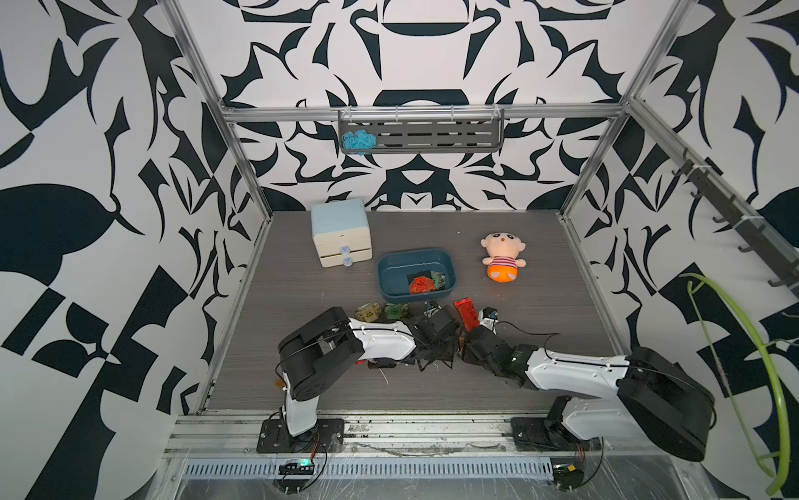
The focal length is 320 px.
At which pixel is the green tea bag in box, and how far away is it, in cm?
(439, 279), 102.6 cm
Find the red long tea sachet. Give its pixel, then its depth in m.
(466, 310), 0.952 m
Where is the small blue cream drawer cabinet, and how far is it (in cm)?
(341, 233), 96.8 cm
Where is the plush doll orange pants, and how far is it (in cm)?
(502, 262), 100.6 cm
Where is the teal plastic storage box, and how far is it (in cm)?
(394, 267), 105.3 cm
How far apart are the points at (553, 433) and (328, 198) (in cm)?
99.8
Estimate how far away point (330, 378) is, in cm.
46.9
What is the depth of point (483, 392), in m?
0.819
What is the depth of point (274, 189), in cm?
117.9
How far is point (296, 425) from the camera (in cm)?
60.5
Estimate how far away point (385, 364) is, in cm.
85.8
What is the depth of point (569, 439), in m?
0.655
